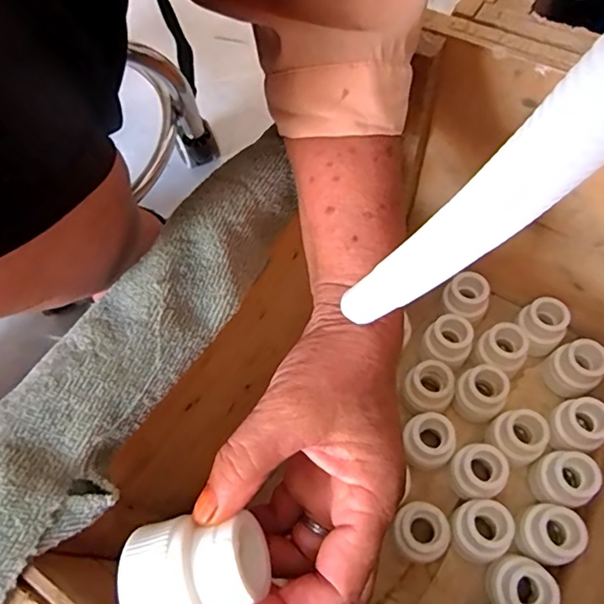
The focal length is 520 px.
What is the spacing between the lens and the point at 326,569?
195 mm

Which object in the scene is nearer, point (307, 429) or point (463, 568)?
point (307, 429)

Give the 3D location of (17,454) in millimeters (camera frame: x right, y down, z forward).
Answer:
(-112, 60, 205)

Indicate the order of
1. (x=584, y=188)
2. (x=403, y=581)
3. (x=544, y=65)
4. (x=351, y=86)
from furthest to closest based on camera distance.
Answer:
(x=403, y=581) → (x=584, y=188) → (x=544, y=65) → (x=351, y=86)

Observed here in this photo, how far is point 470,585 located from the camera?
1.361 feet

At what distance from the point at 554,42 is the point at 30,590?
0.40 meters

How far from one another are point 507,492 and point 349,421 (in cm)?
32.0

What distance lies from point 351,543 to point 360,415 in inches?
1.82

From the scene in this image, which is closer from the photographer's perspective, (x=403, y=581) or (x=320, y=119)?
(x=320, y=119)

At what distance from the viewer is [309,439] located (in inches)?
7.84

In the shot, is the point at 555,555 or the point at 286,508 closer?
the point at 286,508

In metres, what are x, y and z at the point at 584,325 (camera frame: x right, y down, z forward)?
(0.265, 0.023, 0.491)

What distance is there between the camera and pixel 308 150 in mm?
239

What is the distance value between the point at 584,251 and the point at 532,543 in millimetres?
234

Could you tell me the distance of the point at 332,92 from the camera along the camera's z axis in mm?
231

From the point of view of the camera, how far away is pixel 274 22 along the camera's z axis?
9.12 inches

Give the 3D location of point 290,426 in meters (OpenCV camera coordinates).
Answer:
(-0.004, 0.047, 0.197)

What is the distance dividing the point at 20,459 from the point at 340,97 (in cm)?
20.0

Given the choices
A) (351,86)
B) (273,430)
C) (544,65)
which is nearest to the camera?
(273,430)

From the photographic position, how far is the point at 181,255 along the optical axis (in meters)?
0.25

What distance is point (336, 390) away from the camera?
0.20 meters

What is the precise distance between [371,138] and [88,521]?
0.20 metres

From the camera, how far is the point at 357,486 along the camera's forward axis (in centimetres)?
19.8
